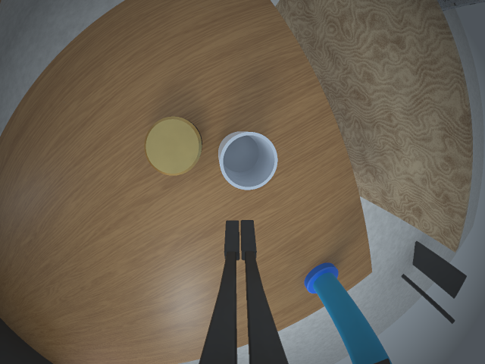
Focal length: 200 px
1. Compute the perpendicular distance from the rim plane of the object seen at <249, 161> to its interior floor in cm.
7.4cm
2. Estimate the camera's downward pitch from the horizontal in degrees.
71°
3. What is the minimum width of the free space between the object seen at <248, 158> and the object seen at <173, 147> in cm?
2.5cm
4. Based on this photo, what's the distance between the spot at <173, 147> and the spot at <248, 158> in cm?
12.1cm
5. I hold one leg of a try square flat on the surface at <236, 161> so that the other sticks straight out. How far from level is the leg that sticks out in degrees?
90°
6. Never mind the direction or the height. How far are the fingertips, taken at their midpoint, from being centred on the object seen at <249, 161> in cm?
4.0cm
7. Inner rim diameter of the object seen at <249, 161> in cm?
6.5cm
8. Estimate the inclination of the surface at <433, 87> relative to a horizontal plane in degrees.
90°
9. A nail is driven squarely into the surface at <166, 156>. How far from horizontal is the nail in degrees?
90°
